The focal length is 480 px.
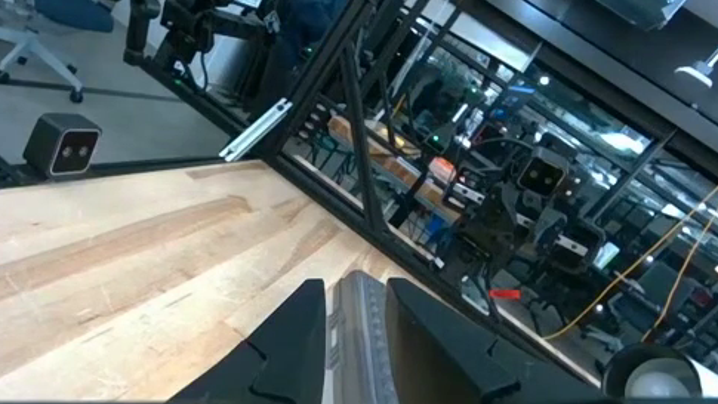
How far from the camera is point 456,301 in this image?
77.2 cm

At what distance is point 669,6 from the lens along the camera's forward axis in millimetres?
3755

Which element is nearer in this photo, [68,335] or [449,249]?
[68,335]

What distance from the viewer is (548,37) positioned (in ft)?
13.483

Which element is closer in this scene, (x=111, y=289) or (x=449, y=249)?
(x=111, y=289)

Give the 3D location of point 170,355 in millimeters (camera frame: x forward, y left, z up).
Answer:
(314, 128, -105)

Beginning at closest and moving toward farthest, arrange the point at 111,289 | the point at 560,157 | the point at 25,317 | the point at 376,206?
the point at 25,317 → the point at 111,289 → the point at 560,157 → the point at 376,206

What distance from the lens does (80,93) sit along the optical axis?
2.511m

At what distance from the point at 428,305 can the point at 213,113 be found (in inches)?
31.63

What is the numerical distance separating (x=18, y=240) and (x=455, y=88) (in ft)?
12.705

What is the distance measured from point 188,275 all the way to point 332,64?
1.558 feet

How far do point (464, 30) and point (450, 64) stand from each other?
506 millimetres

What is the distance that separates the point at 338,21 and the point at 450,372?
75.5 cm

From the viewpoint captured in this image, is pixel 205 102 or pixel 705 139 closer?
pixel 205 102

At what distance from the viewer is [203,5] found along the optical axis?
0.821m

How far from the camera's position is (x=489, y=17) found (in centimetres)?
418.8

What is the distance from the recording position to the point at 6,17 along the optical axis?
2.348m

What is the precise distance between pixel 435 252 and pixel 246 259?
0.407 meters

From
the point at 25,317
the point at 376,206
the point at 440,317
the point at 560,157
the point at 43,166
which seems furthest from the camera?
the point at 376,206

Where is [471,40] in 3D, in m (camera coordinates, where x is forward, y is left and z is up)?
(4.239, -0.949, 1.372)

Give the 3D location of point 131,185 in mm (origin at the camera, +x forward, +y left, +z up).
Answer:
(473, 232, 17)

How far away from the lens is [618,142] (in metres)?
4.086

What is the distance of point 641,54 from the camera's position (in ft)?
13.095
